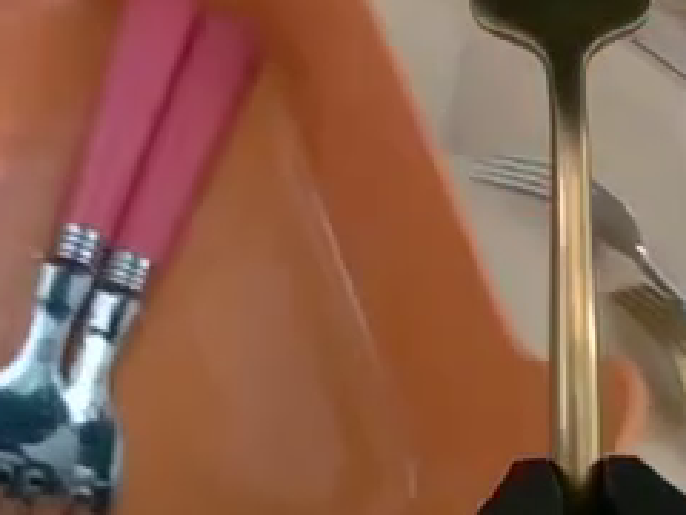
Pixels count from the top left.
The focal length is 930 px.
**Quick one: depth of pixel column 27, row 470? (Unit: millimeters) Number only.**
192

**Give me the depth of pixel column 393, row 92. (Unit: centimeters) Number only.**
23.3

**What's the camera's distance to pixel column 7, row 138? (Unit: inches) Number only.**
9.6

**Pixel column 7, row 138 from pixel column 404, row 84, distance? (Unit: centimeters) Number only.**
9.8

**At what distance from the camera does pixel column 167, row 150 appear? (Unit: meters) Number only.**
0.243

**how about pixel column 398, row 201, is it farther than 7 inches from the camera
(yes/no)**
Yes

